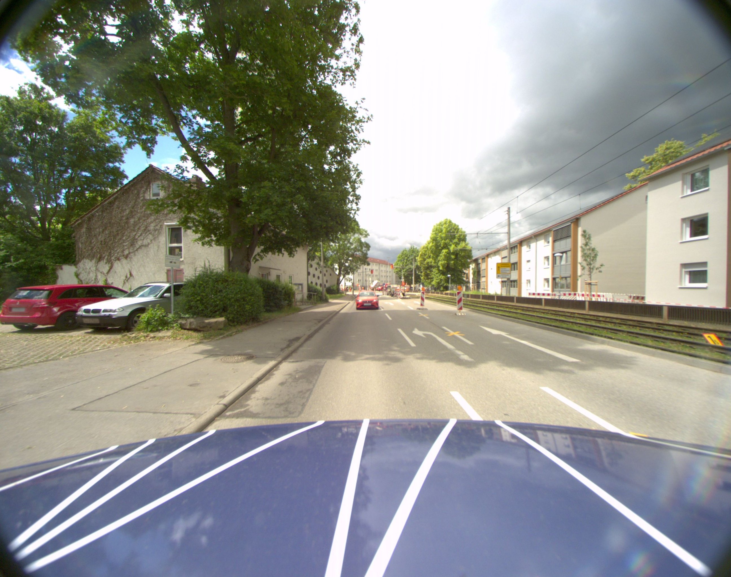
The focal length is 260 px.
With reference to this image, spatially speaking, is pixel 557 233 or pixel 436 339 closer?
pixel 436 339

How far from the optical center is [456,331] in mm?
9702

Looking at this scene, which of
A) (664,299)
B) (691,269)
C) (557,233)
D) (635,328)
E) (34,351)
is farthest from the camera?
(557,233)

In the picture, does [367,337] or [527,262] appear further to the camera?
[527,262]

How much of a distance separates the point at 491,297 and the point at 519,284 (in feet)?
40.0

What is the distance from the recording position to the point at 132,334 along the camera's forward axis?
25.3ft

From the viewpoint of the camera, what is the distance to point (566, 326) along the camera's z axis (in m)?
10.9

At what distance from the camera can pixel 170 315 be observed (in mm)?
8410

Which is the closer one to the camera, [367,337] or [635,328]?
[367,337]

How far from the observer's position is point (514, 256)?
127ft

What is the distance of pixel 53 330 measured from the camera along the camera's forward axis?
9.46m

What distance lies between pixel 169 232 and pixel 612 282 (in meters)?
35.6

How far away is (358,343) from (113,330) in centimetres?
758

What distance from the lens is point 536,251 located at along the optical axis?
1284 inches

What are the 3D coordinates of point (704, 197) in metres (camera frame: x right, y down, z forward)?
(18.24, -5.04, 13.86)

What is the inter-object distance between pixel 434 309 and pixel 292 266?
13.3m

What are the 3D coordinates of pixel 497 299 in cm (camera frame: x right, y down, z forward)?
(1352, 87, 2650)

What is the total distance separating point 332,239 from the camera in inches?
504

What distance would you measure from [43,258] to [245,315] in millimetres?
18096

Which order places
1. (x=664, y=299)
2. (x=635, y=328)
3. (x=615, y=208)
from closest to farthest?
(x=635, y=328)
(x=664, y=299)
(x=615, y=208)

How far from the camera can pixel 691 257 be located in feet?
47.3

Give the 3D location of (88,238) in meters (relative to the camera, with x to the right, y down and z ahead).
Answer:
(-17.34, -3.29, 15.98)

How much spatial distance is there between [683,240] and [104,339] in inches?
1099
